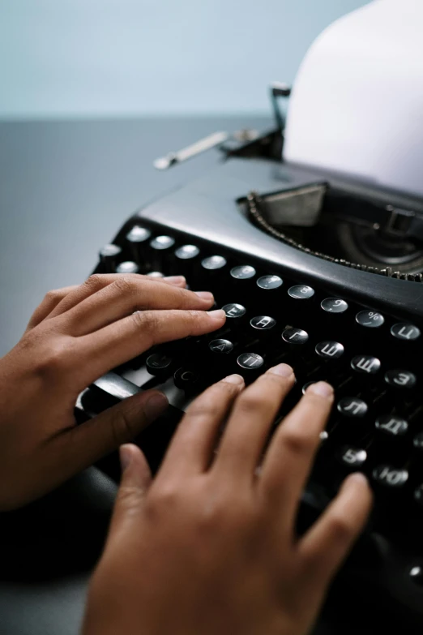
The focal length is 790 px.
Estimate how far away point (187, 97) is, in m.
0.793
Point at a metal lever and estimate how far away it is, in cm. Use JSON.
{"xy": [191, 150], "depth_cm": 63.7}
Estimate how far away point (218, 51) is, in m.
0.770
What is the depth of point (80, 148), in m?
0.700
